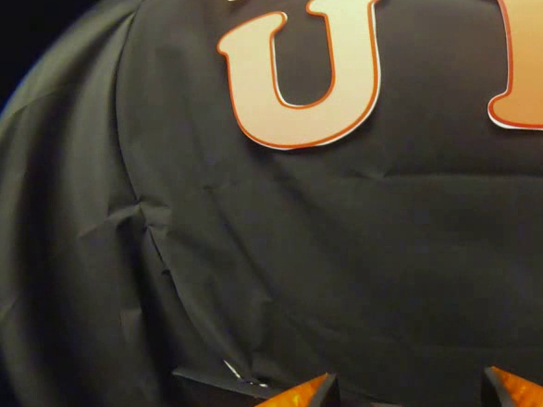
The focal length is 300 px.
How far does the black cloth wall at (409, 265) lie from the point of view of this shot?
Around 46.2 cm.
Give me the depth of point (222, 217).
Around 70.7 cm.
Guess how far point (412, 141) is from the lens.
Around 39.8 cm.
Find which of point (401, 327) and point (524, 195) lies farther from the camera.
Point (401, 327).
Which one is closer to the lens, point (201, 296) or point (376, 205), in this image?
Point (376, 205).
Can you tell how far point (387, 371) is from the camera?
Around 58.9 cm.
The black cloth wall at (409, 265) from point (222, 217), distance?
Around 43.3 cm.
